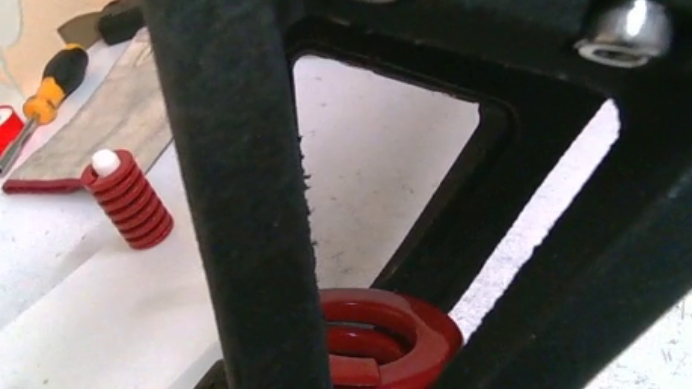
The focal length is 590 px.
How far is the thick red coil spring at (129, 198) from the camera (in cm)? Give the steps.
True span ≈ 2.7 cm
Endpoints: (108, 215), (149, 184)
Span in pixels = √((149 - 108)² + (215 - 184)²) = 51 px
Depth = focal length × true span / span in pixels = 590 × 2.7 / 51 = 31.2 cm
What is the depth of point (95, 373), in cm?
29.0
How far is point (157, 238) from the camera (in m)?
0.34
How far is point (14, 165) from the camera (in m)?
0.48
